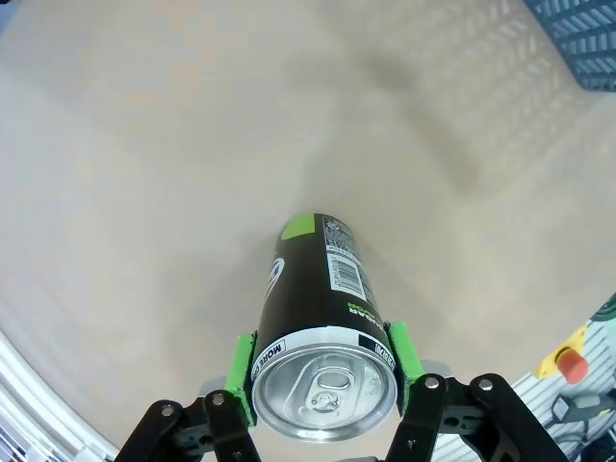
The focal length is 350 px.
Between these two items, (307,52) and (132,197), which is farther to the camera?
(132,197)

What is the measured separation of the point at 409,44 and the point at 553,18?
0.116 meters

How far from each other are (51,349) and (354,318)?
13.76 inches

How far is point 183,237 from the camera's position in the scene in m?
0.245

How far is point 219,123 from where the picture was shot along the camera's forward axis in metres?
0.220

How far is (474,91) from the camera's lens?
0.209 m

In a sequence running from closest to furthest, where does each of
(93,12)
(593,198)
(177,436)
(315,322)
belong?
(177,436), (315,322), (93,12), (593,198)

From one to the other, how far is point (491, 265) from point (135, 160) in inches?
11.07

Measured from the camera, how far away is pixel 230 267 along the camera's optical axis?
0.252 m

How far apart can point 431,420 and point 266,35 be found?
0.760 feet

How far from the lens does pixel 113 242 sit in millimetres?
247

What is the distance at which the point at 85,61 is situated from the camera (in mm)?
202

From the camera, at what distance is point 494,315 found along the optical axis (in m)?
0.261

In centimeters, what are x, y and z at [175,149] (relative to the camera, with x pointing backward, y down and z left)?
(-22.5, -6.9, 9.8)

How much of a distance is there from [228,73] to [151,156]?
8.1cm

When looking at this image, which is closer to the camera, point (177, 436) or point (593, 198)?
point (177, 436)

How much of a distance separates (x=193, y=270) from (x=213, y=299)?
0.089ft

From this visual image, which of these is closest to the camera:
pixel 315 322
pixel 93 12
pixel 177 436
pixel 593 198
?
pixel 177 436

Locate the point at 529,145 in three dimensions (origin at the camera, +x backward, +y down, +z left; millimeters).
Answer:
(-218, -77, -161)

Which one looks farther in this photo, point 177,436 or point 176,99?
point 176,99

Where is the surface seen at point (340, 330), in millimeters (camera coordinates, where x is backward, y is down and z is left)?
(-112, 27, -8)

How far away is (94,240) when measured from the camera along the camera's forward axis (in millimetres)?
247

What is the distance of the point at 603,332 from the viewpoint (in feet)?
1.384
